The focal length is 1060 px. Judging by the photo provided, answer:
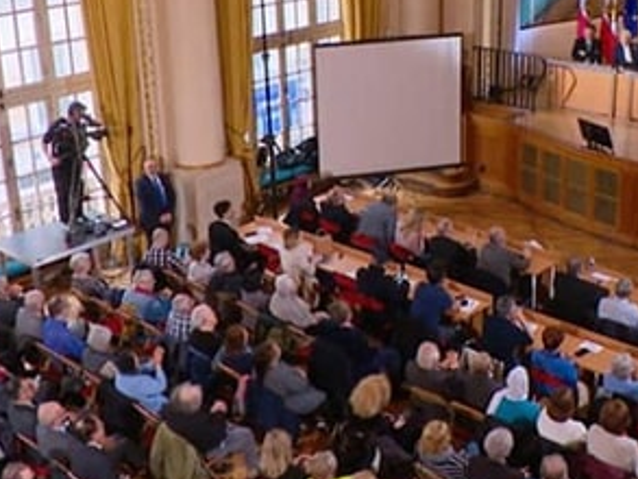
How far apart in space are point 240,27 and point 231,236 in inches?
117

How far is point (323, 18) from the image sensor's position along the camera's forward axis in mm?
12471

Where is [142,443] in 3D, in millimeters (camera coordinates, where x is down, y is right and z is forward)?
(1288, -1116, 6745)

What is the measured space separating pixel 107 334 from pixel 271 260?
2.45 m

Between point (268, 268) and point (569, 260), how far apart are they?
264 centimetres

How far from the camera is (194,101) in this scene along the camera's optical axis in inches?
411

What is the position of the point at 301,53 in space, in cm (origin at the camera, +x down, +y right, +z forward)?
(-219, -20, 1238)

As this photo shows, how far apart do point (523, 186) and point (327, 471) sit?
7.30m

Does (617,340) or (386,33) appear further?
(386,33)

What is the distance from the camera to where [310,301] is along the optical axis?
8032mm

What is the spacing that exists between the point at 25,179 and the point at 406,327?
177 inches

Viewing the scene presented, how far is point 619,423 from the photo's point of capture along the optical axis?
18.5ft

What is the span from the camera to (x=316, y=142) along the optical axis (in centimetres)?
1148

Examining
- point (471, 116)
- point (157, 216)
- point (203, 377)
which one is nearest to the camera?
point (203, 377)

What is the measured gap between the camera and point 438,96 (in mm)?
11639

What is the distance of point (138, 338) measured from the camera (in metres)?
7.84

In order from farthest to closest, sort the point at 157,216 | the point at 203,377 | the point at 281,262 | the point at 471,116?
the point at 471,116
the point at 157,216
the point at 281,262
the point at 203,377

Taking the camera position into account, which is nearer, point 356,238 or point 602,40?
point 356,238

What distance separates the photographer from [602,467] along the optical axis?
5.60m

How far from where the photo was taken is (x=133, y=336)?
784cm

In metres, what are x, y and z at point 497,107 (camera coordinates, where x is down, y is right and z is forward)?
(-1.60, 2.17, 12.75)

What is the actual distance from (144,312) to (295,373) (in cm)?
155
